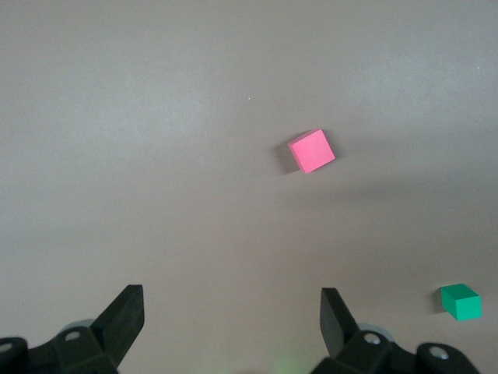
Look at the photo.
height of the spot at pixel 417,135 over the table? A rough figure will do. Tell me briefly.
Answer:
Relative to the table, the height of the spot at pixel 417,135 is 0in.
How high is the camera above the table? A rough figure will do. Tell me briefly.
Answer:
The camera is 23in above the table.
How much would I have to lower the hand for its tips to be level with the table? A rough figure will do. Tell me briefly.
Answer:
The tool tip's height over the table is 18in.
